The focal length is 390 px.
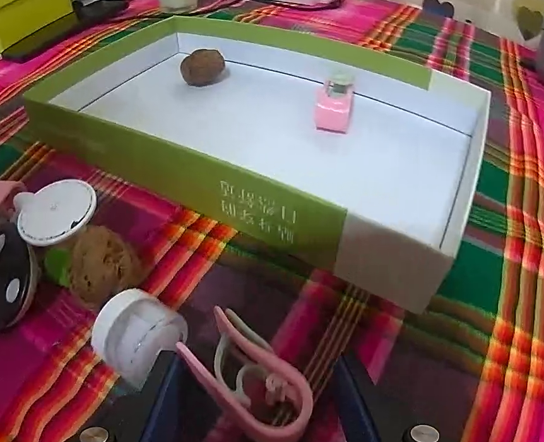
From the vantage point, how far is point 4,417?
0.338 feet

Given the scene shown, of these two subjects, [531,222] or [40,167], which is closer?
[531,222]

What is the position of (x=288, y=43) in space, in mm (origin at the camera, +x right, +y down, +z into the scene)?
(12, -123, 249)

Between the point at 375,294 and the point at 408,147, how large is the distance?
0.343 feet

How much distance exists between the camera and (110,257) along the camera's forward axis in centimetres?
12.4

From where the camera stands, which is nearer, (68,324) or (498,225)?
(68,324)

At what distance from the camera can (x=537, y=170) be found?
0.673 ft

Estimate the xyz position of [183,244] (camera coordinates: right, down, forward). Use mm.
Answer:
(-37, 9, 160)

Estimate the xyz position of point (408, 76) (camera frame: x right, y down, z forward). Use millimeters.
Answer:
(85, -91, 220)

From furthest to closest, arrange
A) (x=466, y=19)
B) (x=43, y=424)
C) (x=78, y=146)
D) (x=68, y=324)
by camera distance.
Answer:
(x=466, y=19) > (x=78, y=146) > (x=68, y=324) > (x=43, y=424)

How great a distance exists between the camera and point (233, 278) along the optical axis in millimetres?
149

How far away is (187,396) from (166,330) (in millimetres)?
26

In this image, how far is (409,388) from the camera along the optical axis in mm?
117

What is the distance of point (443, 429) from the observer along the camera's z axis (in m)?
0.107

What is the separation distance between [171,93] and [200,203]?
12.4cm

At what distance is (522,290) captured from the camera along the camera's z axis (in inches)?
5.69

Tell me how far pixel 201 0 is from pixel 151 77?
257 mm

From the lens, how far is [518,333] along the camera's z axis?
0.427ft

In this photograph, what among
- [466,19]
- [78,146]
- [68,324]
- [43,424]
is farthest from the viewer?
[466,19]

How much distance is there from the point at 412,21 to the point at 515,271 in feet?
1.218

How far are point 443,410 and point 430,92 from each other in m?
0.184

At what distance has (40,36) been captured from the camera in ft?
1.206
